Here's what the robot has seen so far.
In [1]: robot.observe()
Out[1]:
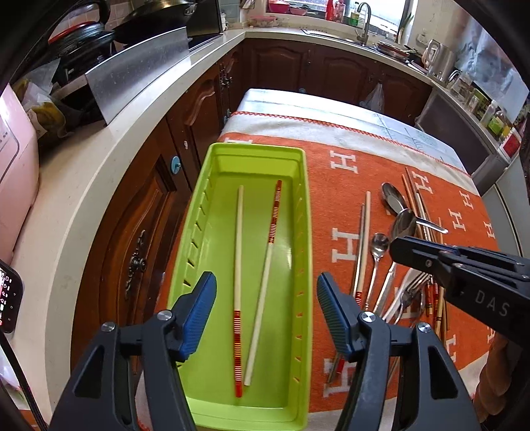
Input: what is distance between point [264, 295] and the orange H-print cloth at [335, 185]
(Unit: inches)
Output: Approximately 7.1 inches.
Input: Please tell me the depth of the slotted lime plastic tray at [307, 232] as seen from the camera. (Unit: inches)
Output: Approximately 7.3 inches.
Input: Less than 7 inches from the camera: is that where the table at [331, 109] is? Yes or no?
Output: No.
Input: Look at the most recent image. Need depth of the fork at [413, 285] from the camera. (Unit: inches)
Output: Approximately 7.6 inches.
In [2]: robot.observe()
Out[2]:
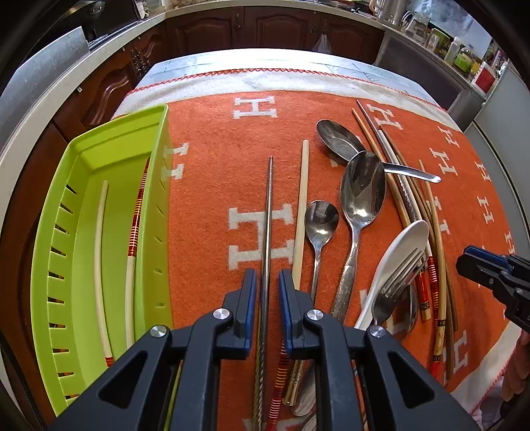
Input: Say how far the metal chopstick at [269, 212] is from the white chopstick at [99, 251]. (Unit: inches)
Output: Approximately 5.6 inches.
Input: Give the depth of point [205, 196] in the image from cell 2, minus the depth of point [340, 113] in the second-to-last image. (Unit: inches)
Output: -9.5 inches.
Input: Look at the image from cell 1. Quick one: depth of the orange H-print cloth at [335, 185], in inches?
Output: Approximately 10.8 inches.
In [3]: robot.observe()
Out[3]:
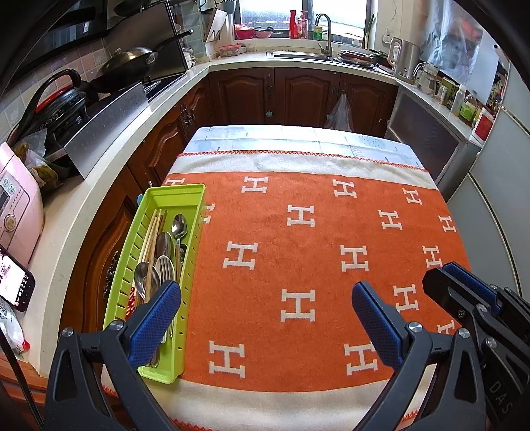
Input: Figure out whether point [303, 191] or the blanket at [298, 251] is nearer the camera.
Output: The blanket at [298, 251].
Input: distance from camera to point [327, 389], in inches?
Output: Approximately 7.2 inches.
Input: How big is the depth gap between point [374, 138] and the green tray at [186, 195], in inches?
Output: Approximately 6.6 inches.
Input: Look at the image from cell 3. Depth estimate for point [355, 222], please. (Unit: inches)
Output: Approximately 12.9 inches.
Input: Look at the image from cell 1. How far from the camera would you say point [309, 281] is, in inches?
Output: Approximately 6.3 inches.
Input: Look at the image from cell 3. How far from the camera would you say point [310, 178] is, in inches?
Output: Approximately 15.4 inches.
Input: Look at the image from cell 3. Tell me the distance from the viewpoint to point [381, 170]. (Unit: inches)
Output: Approximately 16.0 inches.
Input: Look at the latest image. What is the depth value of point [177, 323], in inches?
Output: Approximately 8.0 inches.
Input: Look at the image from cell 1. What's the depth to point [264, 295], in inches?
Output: Approximately 7.6 inches.
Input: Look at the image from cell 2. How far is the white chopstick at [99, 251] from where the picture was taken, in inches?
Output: Approximately 4.9 inches.
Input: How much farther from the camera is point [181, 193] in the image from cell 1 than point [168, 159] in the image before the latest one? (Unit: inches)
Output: 11.2 inches.
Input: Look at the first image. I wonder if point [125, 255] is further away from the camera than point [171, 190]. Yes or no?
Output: No.
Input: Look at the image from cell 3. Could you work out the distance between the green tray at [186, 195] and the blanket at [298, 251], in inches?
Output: Approximately 8.4 inches.
